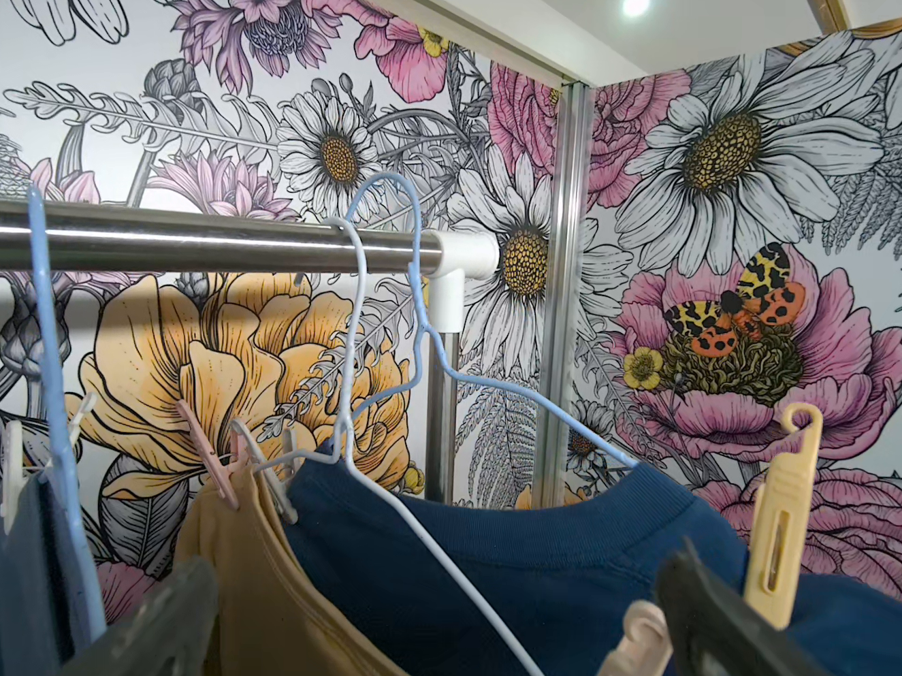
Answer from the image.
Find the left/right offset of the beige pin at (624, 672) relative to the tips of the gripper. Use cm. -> Around 4.8 centimeters to the right.
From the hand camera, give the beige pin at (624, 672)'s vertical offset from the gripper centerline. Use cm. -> Roughly 4.5 centimeters down.
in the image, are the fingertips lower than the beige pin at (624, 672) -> No.
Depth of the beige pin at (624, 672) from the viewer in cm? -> Somewhere near 12.2 centimeters.
